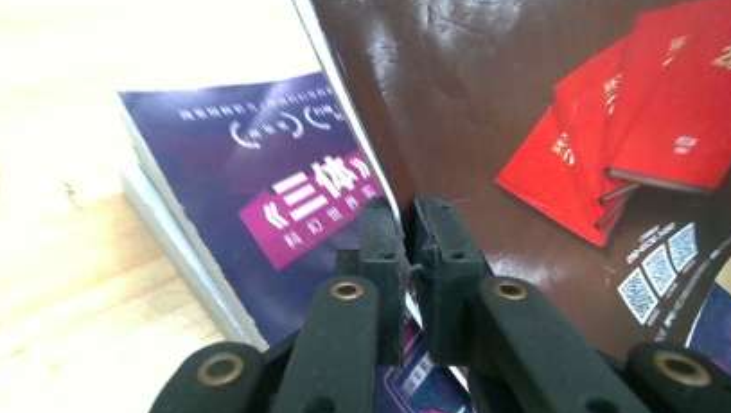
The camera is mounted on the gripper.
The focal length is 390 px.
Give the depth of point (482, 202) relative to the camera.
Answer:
~5.4 inches
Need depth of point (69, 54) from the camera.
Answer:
~7.5 inches
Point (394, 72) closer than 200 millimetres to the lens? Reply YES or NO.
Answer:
YES
